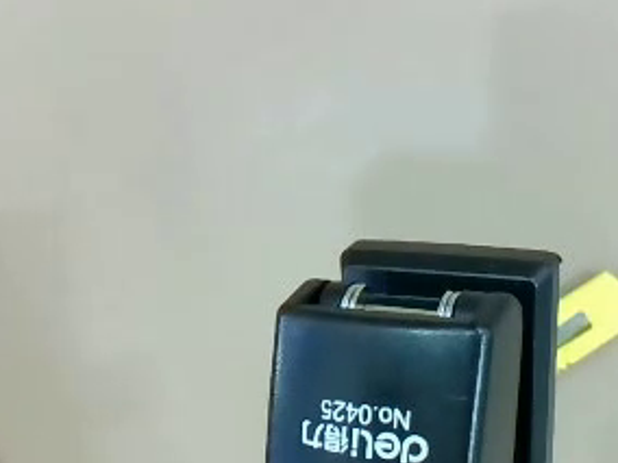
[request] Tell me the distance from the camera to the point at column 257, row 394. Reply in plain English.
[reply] The point at column 257, row 394 appears at a camera distance of 31 cm.
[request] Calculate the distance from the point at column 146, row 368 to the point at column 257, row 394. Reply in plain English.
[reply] Between the point at column 146, row 368 and the point at column 257, row 394, the distance is 5 cm.
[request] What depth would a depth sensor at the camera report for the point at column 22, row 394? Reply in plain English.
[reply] The range from the camera to the point at column 22, row 394 is 33 cm.
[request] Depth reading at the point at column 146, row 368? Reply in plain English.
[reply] The estimated depth of the point at column 146, row 368 from the camera is 31 cm.
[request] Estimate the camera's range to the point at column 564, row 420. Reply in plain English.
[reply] Looking through the camera, the point at column 564, row 420 is about 29 cm away.
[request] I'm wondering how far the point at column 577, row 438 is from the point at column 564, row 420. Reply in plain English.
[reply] The point at column 564, row 420 and the point at column 577, row 438 sit about 1 cm from each other.
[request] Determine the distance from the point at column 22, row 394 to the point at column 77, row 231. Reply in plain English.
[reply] The point at column 22, row 394 and the point at column 77, row 231 are 8 cm apart.
